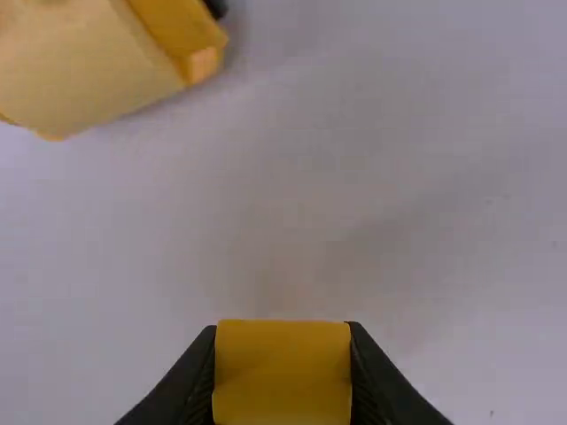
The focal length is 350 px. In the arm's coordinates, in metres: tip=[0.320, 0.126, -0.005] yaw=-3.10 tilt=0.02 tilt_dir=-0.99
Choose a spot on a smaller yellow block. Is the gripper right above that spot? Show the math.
Smaller yellow block: at (282, 373)
Where the gripper would land: (287, 343)
Offset right in the image: about -0.001 m
Offset up in the image: about 0.007 m (measured parallel to the ground, though from here the point appears below the landing spot)
Image right, in the arm's axes = (cos(yaw), sin(yaw)) = (cos(-3.10), sin(-3.10)) = (-0.999, -0.042)
Image up, in the arm's axes = (-sin(yaw), cos(yaw)) = (0.042, -0.999)
Move = offset right * image right + offset up * image up = -0.001 * (-0.999, -0.042) + 0.007 * (0.042, -0.999) = (0.001, -0.007) m
New position = tip + move = (0.320, 0.126) + (0.001, -0.007) = (0.321, 0.119) m
Length of the move = sqrt(0.001^2 + (-0.007)^2) = 0.007 m
Lined up (within 0.02 m)? 0.007 < 0.02, so yes
